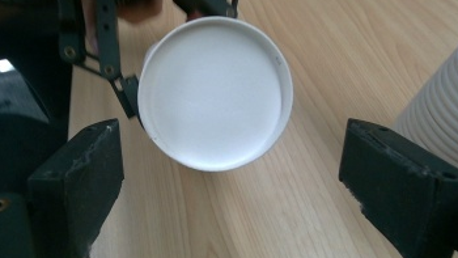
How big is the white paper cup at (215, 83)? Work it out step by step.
Physical size ≈ 7.1 cm
Opposite edges: (215, 17), (215, 170)
Size in pixels = 170 − 17 = 153 px
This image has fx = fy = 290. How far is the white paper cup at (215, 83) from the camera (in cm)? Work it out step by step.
Distance = focal length × physical size ÷ size in pixels = 290 × 7.1 ÷ 153 = 13.5 cm
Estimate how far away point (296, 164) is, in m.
0.220
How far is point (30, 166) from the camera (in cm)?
27.4
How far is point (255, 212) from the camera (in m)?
0.201
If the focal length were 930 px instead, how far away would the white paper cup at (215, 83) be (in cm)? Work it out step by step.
Distance = focal length × physical size ÷ size in pixels = 930 × 7.1 ÷ 153 = 43.2 cm
